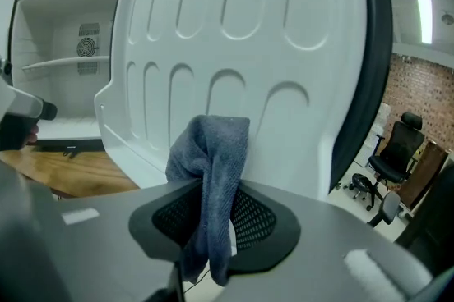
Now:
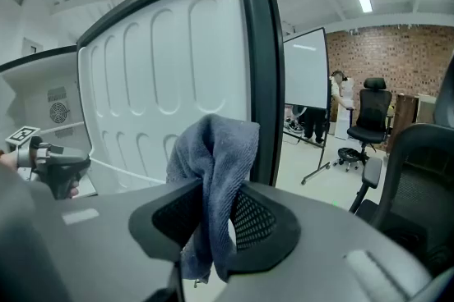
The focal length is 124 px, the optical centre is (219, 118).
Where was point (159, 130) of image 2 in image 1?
[212, 63]
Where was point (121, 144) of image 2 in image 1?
[148, 79]
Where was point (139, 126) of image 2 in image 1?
[182, 55]
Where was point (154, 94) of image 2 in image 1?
[220, 12]
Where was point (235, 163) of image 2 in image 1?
moved
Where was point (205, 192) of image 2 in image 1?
on the gripper
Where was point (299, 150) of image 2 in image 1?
hidden
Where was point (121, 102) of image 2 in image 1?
[166, 23]
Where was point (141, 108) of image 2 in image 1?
[194, 30]
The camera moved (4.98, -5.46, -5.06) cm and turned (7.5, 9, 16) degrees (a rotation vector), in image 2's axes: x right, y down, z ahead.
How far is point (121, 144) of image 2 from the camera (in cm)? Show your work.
Match in image 1: (148, 79)
Lens distortion: too large to triangulate
Estimated depth ≈ 20.7 cm
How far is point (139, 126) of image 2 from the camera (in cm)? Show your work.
Match in image 1: (182, 55)
Lens distortion: too large to triangulate
Estimated depth ≈ 18.5 cm
